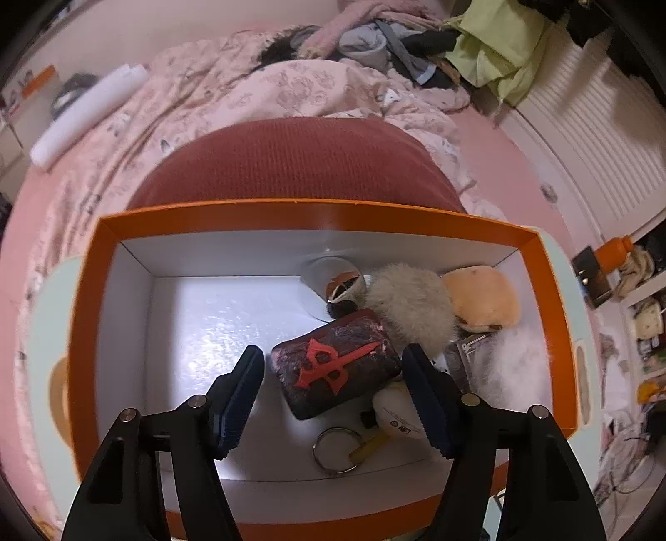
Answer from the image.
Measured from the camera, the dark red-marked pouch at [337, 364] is 108 millimetres away.
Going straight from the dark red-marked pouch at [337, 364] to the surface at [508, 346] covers 90 millimetres.
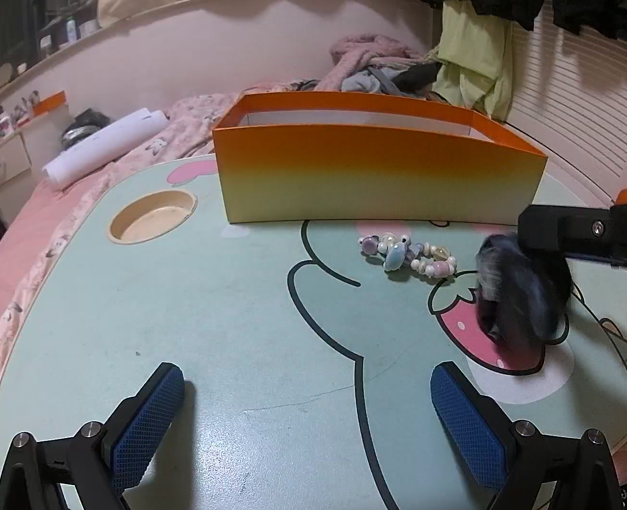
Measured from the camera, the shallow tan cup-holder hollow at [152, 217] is 224 millimetres away.
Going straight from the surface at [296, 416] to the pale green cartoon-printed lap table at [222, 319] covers 60 millimetres.
